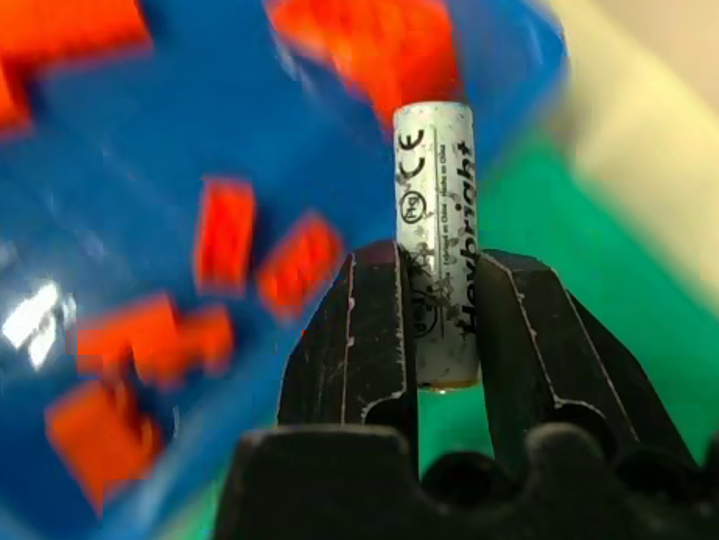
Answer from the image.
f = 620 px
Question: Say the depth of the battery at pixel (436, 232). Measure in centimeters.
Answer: Approximately 10.2 centimeters.

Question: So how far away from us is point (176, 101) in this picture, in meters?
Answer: Maybe 0.210 meters.

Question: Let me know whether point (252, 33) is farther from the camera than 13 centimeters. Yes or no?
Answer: yes

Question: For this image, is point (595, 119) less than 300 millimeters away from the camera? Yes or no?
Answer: yes

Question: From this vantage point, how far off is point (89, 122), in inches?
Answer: Looks like 8.1 inches.

